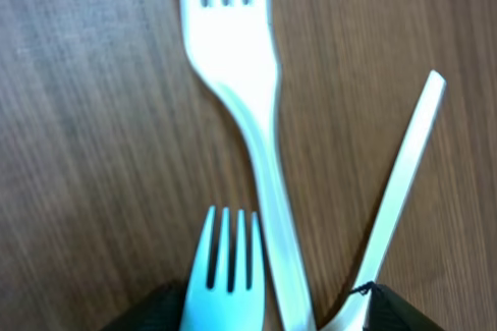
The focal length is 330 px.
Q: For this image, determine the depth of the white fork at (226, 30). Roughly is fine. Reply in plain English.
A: It's roughly 98 millimetres from the lens.
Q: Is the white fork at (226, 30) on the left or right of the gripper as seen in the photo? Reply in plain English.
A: I'd say left.
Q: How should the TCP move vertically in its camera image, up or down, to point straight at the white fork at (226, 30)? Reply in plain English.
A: Camera frame says up.
